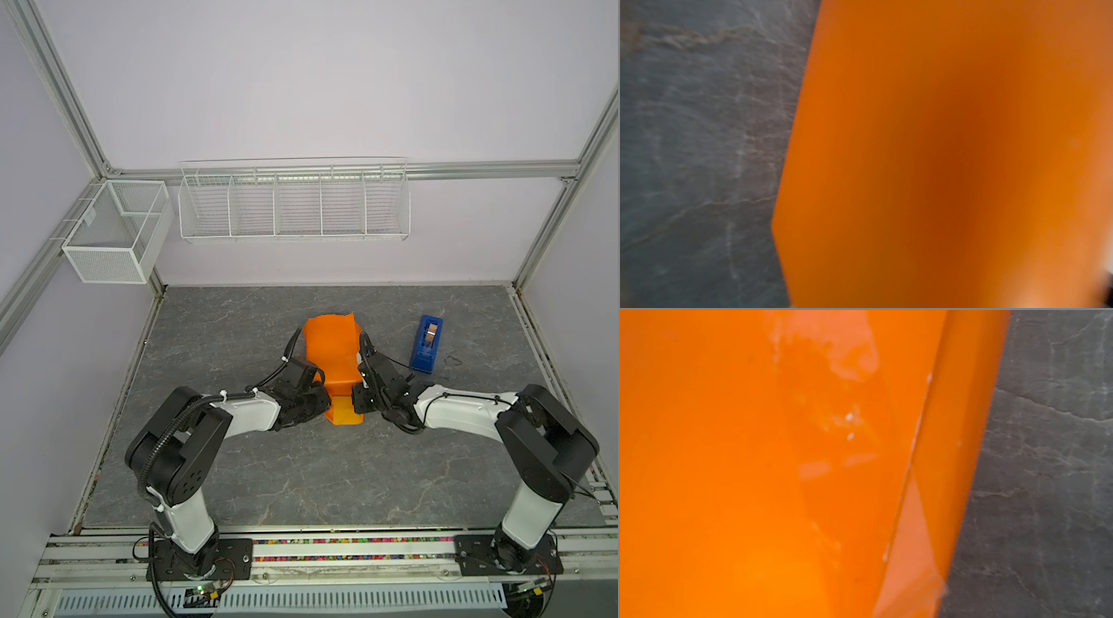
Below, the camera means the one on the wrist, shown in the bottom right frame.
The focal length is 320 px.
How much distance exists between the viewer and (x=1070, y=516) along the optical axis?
0.121m

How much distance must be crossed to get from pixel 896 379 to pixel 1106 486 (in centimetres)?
11.1

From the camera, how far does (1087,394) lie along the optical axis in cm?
13.1

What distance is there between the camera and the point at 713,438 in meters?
0.061

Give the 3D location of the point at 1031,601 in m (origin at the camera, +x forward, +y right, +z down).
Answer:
(0.116, 0.062, 0.049)

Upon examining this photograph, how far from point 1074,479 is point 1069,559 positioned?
0.029 meters

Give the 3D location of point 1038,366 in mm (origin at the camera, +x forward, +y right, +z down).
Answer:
(139, 74, -39)

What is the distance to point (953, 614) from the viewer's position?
12.1 cm

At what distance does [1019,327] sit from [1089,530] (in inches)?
3.39

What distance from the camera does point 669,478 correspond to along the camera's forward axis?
6.1 cm

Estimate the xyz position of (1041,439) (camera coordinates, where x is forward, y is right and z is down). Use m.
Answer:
(0.131, 0.072, -0.009)

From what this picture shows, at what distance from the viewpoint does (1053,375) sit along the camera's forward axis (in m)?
0.136

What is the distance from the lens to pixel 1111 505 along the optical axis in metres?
0.118

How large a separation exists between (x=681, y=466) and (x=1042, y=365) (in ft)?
0.460

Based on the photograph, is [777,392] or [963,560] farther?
[963,560]

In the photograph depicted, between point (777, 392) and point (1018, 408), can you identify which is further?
point (1018, 408)

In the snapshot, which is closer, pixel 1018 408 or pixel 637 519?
pixel 637 519

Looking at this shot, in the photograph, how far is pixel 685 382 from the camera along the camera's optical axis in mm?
65

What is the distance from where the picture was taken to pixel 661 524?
0.060m

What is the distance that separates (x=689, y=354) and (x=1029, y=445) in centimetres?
12.2
